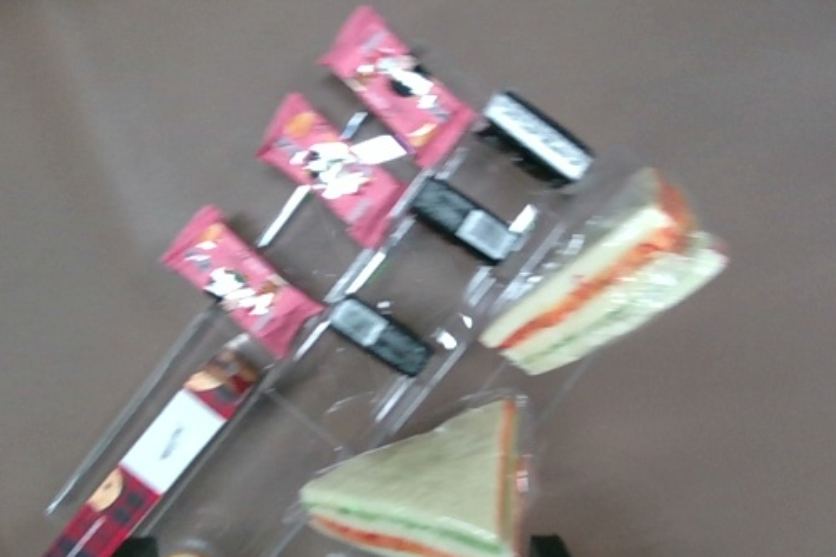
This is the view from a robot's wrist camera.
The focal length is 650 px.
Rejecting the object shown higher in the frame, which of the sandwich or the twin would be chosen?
the sandwich
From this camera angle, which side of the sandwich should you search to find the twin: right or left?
right
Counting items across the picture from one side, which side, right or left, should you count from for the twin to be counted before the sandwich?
right
